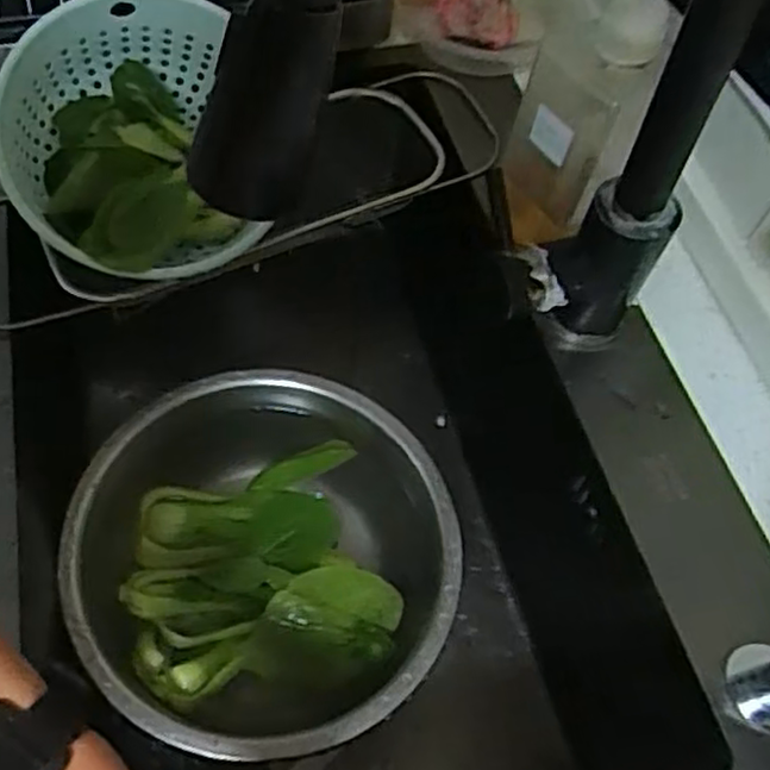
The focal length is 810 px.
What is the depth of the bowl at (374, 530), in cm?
58.5
